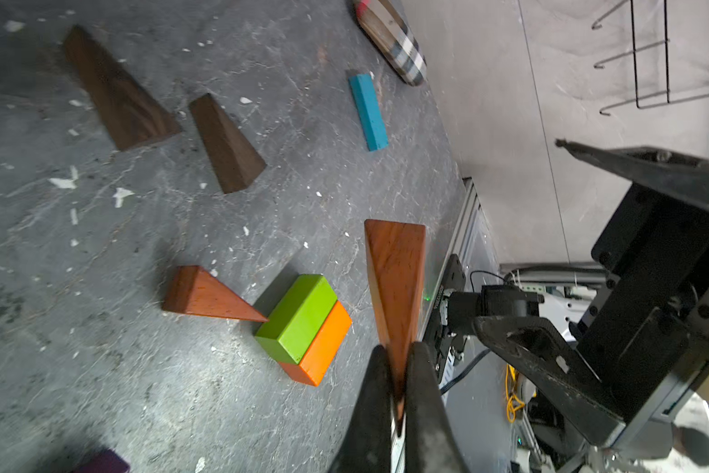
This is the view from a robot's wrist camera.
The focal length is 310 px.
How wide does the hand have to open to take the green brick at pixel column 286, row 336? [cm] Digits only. 3.8
